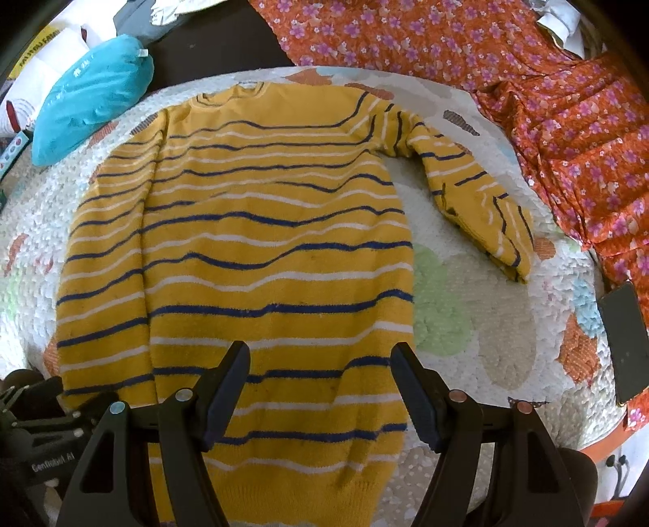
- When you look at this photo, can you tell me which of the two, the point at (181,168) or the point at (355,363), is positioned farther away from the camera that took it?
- the point at (181,168)
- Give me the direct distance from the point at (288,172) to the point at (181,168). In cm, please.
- 12 cm
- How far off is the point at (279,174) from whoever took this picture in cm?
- 22 cm
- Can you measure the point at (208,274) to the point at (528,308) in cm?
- 28 cm
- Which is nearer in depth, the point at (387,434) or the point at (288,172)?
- the point at (387,434)
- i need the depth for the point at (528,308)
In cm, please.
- 18 cm
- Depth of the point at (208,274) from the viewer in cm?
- 15 cm
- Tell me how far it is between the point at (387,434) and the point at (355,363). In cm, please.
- 5 cm
